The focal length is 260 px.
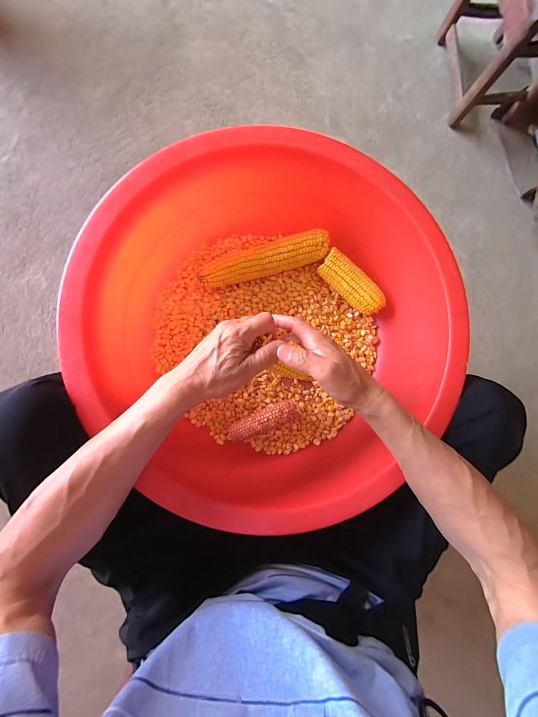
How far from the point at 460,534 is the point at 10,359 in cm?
101.9

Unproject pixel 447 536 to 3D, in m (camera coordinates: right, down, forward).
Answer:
(0.209, 0.209, 0.301)

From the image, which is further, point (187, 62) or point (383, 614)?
point (187, 62)

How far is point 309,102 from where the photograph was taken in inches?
33.23

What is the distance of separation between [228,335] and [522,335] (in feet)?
3.775

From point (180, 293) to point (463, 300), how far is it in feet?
1.435

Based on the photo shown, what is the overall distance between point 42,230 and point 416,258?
0.963 meters

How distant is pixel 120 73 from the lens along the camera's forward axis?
78.9 cm

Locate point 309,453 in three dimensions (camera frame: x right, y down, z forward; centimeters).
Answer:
(6.7, 15.9, 43.1)

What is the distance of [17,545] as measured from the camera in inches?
8.50

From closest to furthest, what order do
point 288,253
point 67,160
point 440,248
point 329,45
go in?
1. point 440,248
2. point 288,253
3. point 67,160
4. point 329,45

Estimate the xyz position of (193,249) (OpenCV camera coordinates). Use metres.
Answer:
(-0.133, -0.192, 0.452)

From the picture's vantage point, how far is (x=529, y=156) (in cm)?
94.8

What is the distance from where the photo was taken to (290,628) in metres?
0.249

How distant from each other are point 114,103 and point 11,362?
82.0 centimetres

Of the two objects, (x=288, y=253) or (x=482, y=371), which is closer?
(x=288, y=253)

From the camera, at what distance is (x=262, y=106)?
83.0cm

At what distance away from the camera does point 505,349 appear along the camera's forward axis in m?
0.940

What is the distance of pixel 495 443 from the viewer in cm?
33.0

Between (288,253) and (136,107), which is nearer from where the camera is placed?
(288,253)

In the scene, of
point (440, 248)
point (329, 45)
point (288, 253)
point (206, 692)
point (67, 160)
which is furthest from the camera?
point (329, 45)

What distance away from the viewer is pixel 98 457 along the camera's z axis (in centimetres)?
24.8

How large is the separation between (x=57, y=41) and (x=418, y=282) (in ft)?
4.130
